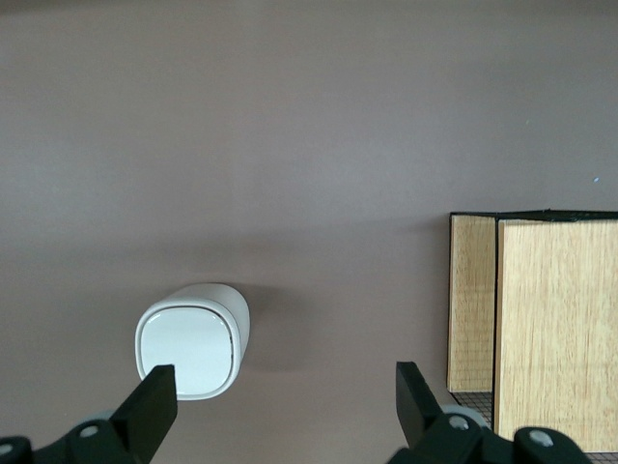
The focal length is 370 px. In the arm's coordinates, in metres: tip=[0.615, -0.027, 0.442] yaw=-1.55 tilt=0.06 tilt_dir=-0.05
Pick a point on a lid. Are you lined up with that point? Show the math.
Lid: at (187, 337)
Where the gripper would land: (307, 246)
Offset right in the picture ≈ -0.149 m
Offset up in the picture ≈ -0.095 m
Picture right, in the arm's axes = (cos(yaw), sin(yaw)) = (cos(-1.55), sin(-1.55)) = (0.021, -1.000)
Picture up, in the arm's axes = (-sin(yaw), cos(yaw)) = (1.000, 0.021)
Move = offset right × picture right + offset up × picture up = -0.149 × (0.021, -1.000) + (-0.095) × (1.000, 0.021) = (-0.098, 0.147) m
Goal = tip + move = (0.615, -0.027) + (-0.098, 0.147) = (0.517, 0.120) m
Length of the move = √((-0.098)² + 0.147²) = 0.177 m
Lined up (within 0.02 m)? 0.177 ≥ 0.02, so no
